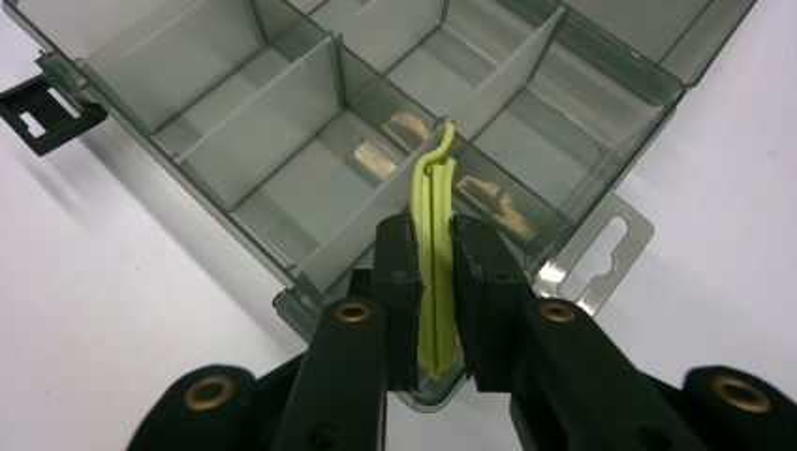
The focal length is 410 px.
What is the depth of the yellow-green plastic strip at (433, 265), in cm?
9.0
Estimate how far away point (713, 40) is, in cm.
18.6
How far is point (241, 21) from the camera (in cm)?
15.9
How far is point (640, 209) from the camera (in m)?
0.161
